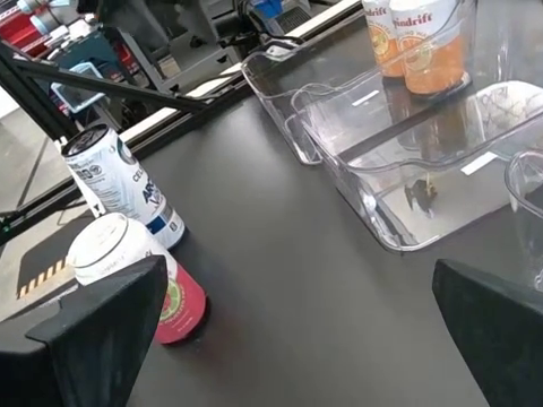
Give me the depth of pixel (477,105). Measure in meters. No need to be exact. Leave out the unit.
0.40
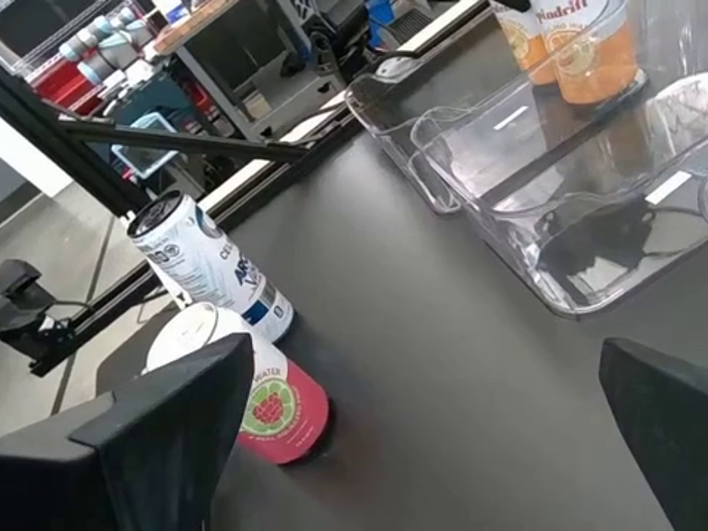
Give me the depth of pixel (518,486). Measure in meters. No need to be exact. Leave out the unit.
0.25
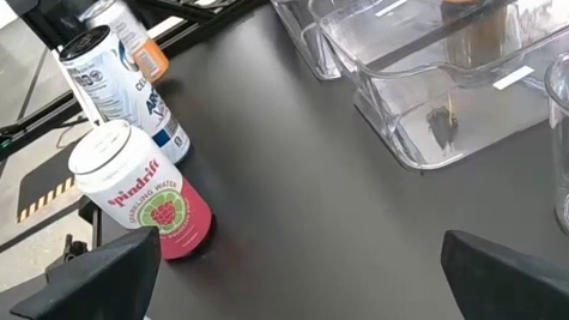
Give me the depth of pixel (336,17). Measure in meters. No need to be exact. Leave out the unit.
0.37
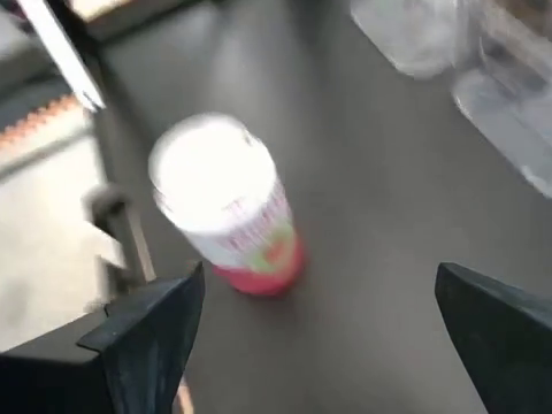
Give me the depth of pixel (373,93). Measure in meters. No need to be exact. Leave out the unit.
0.36
